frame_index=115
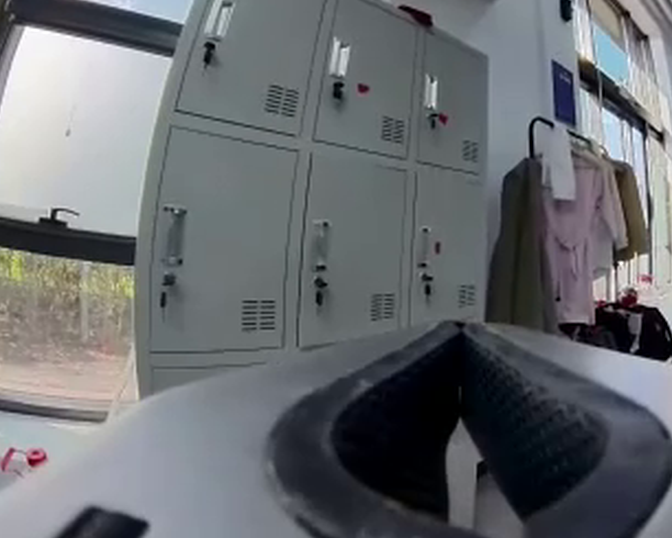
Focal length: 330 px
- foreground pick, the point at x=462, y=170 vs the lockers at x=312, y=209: The lockers at x=312, y=209
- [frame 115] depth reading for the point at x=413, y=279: 87.4 cm
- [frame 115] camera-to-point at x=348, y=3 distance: 68.7 cm
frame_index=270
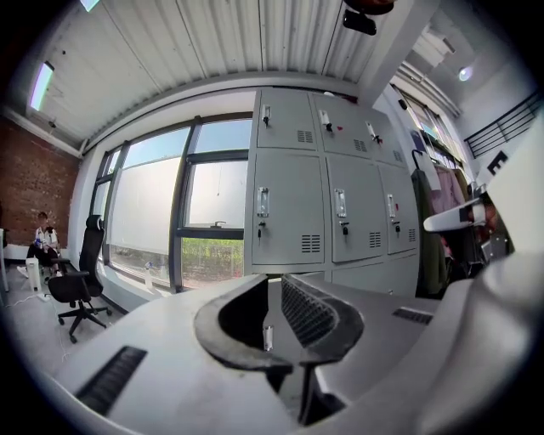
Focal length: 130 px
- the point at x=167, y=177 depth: 135.3 cm
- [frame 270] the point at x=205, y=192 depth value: 128.8 cm
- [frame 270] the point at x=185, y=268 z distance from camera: 122.0 cm
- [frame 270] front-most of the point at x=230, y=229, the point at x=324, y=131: The point at x=324, y=131
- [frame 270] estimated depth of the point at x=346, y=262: 44.1 cm
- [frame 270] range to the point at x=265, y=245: 43.9 cm
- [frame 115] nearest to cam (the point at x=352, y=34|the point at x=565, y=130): The point at x=352, y=34
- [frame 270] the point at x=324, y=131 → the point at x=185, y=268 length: 172.6 cm
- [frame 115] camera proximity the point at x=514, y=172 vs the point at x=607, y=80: The point at x=514, y=172
